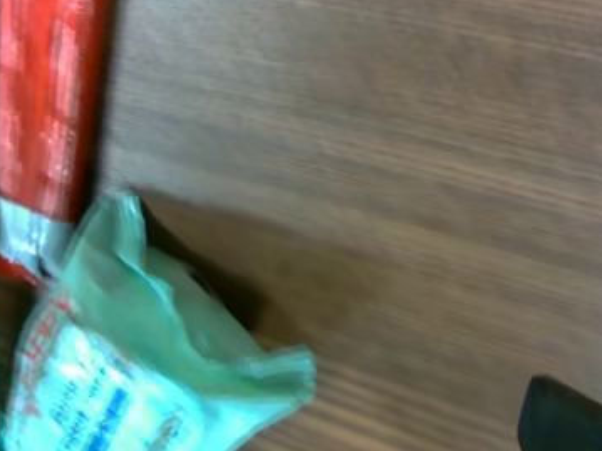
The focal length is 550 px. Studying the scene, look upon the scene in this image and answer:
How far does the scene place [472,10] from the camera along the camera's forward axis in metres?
0.114

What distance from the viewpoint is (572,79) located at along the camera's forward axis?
115 millimetres

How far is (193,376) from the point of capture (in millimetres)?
128

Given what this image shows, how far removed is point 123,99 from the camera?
143mm

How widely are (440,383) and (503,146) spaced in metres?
0.068

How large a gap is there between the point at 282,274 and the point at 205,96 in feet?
0.173

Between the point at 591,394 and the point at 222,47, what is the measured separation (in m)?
0.126

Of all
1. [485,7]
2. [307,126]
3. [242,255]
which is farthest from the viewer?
[242,255]

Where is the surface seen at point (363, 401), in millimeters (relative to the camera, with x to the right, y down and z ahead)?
(18, 51, 163)

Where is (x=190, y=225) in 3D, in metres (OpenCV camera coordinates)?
(-0.032, 0.000, 0.154)

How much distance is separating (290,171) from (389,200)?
26 mm

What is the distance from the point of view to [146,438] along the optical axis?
13.3 cm

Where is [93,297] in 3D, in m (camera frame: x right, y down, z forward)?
(-0.053, 0.018, 0.135)

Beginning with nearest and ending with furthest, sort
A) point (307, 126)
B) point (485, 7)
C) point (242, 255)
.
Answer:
point (485, 7) → point (307, 126) → point (242, 255)

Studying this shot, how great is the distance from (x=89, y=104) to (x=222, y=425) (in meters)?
0.089

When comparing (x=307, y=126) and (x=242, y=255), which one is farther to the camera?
(x=242, y=255)

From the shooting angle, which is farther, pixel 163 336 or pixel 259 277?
pixel 259 277

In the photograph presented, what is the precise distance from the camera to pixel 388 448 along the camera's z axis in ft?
0.550

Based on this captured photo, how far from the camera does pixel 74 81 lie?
0.135 metres

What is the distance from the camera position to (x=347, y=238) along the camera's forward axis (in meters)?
0.143

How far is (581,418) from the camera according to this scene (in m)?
0.082

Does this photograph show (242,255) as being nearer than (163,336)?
No

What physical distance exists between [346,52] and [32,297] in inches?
5.35
